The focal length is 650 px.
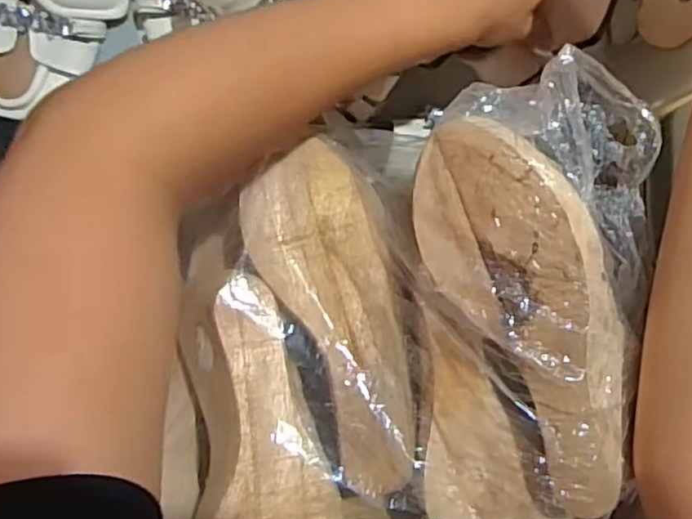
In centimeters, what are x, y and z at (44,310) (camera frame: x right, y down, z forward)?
(-9.6, 1.8, 22.5)

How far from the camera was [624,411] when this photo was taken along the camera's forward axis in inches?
12.30

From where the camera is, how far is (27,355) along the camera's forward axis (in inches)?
8.39

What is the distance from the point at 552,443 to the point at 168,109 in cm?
22.8

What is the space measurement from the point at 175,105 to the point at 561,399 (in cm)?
21.6

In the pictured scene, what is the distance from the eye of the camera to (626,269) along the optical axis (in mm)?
314

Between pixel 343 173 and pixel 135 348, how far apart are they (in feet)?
0.540

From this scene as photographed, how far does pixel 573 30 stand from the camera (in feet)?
1.459

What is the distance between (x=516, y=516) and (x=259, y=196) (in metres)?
0.227

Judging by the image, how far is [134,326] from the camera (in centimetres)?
24.4

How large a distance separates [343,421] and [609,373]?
0.142 m

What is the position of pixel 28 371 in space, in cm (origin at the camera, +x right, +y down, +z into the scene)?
(-9.5, 3.5, 20.9)

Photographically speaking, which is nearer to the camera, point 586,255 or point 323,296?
point 586,255

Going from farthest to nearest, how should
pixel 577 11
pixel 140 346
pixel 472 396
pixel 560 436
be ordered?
pixel 577 11
pixel 472 396
pixel 560 436
pixel 140 346

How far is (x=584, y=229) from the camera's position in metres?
0.284

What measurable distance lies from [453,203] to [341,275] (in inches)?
3.17

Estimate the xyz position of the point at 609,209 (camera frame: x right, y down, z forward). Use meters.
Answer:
(0.131, -0.025, 0.313)

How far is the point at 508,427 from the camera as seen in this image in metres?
0.338

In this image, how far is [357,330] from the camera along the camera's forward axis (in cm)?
35.3

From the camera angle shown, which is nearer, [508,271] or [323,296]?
[508,271]

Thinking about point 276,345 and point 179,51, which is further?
point 276,345

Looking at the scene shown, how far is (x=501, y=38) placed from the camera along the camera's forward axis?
0.408m

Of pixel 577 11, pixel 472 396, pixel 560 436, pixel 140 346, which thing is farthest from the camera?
pixel 577 11
